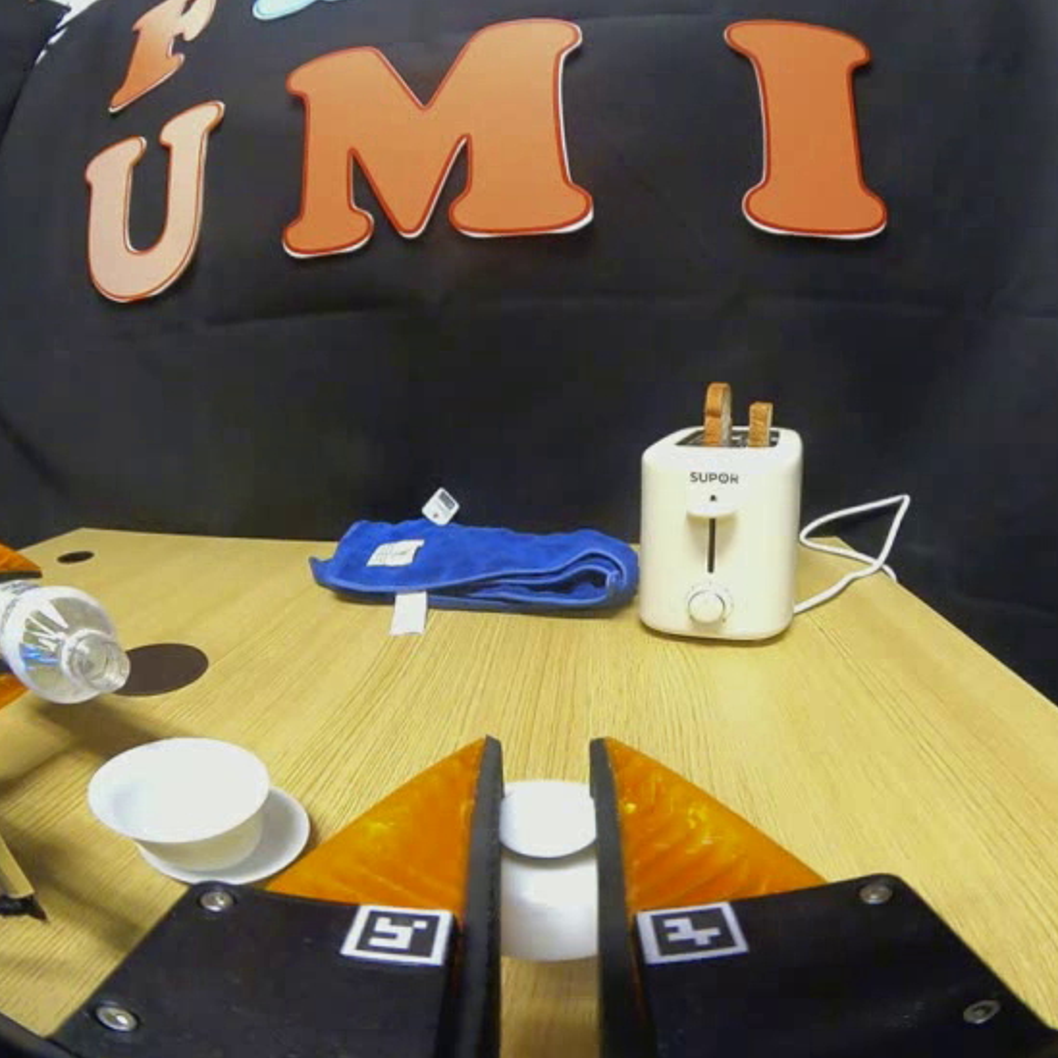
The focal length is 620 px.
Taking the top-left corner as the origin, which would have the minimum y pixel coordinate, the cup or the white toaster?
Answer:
The white toaster.
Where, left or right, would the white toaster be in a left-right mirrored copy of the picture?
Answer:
Left.
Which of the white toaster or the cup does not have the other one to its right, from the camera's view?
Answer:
The white toaster.
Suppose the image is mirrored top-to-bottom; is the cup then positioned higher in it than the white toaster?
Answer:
Yes.
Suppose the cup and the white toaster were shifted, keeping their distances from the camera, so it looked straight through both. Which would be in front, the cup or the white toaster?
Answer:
The cup.
